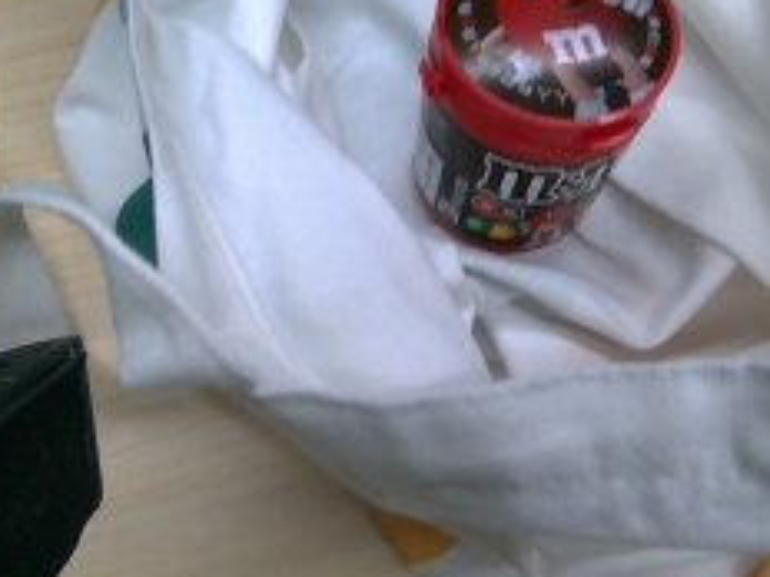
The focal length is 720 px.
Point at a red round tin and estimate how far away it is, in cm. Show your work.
Location: (549, 64)
Opposite edges: (423, 107), (652, 107)
Size in the image = 652 − 423 = 229 px
True size ≈ 5.9 cm
Distance from the camera = focal length × true size ÷ size in the image = 720 × 5.9 ÷ 229 = 18.6 cm
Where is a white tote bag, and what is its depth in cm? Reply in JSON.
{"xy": [549, 399], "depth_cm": 13.6}
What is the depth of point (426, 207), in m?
0.248
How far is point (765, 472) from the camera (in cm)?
13.3
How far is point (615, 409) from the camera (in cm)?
13.6
